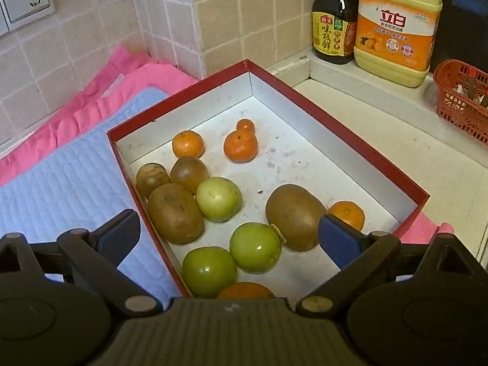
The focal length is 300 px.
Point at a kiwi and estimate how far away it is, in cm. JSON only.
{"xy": [295, 213], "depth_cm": 26.5}
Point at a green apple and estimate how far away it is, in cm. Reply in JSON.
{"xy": [254, 244], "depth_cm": 26.1}
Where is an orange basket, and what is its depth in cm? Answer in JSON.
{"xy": [479, 122], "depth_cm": 33.4}
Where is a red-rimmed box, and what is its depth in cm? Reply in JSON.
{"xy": [306, 149], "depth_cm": 36.9}
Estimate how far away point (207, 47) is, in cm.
41.4
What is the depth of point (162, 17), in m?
0.443
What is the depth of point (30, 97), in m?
0.439
